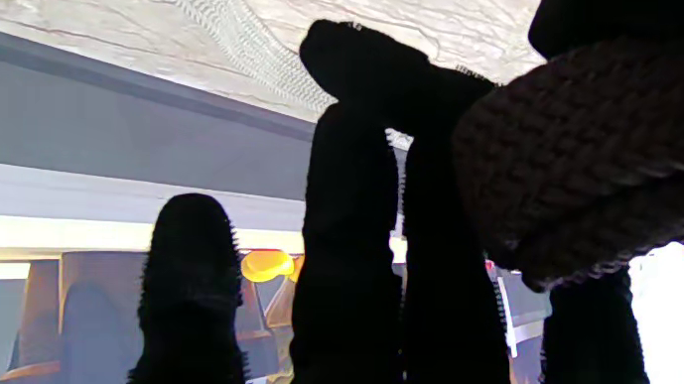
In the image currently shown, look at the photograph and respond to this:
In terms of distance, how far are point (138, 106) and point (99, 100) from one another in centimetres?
2.9

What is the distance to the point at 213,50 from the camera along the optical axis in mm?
396

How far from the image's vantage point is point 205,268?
0.400 feet

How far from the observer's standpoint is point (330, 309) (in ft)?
0.360

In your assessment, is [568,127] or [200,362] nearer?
[568,127]

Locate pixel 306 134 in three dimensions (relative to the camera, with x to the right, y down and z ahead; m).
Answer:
(-0.033, -0.060, 0.580)

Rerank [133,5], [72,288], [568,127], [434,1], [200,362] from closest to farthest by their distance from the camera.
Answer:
[568,127], [200,362], [434,1], [133,5], [72,288]

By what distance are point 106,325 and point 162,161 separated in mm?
129

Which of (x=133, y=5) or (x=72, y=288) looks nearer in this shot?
(x=133, y=5)

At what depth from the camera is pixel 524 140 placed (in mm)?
93

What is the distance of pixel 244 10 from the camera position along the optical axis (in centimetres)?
31.9

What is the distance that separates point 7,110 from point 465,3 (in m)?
0.289

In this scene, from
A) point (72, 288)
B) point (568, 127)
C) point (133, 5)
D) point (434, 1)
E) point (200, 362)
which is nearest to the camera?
point (568, 127)

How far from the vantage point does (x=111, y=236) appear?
402mm

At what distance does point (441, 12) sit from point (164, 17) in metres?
0.167

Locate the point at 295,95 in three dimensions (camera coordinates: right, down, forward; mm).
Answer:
(-31, -70, 408)

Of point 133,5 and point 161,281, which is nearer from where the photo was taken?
point 161,281

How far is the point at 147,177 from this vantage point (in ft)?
1.422

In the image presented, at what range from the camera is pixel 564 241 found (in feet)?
0.300

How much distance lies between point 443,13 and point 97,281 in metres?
0.281

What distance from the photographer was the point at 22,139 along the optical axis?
1.234ft

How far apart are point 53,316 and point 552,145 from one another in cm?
35.3

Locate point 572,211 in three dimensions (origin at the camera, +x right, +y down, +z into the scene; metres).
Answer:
(0.041, 0.003, 0.090)
